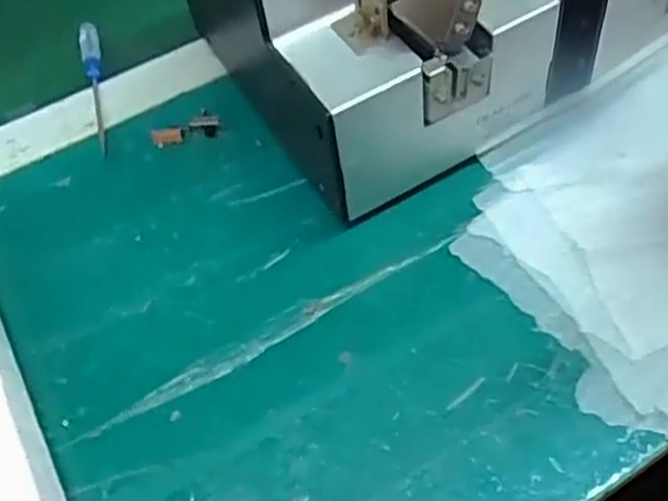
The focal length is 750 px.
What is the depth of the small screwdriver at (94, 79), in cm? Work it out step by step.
Edges: (83, 22), (105, 154)
Real size across the line of sight ≈ 7.9 cm
Apparent size = √((105 − 83)² + (154 − 22)²) = 134 px
Distance = focal length × real size ÷ apparent size = 750 × 7.9 ÷ 134 = 44.2 cm
